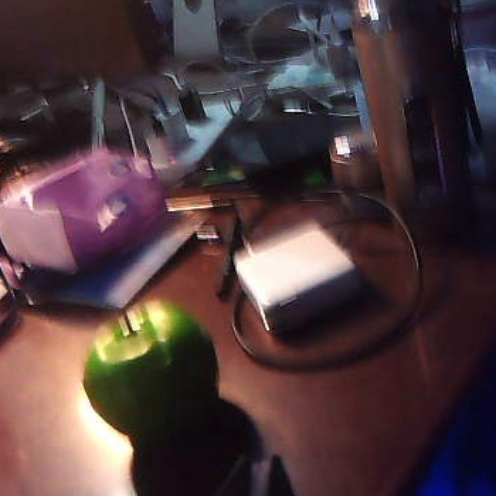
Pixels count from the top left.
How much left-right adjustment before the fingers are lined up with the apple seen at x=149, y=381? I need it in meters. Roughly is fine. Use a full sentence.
Measured left/right from the fingertips, the apple seen at x=149, y=381 sits 0.09 meters left.
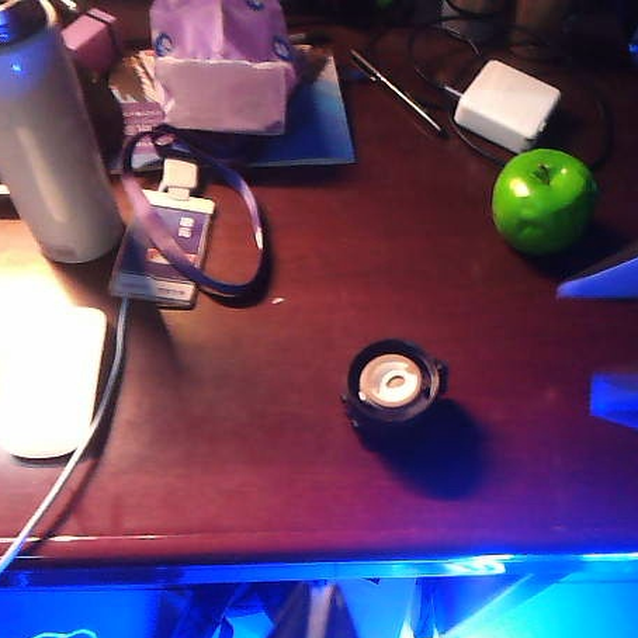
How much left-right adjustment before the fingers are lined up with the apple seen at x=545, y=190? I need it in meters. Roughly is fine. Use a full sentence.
Measured left/right from the fingertips, the apple seen at x=545, y=190 sits 0.13 meters right.
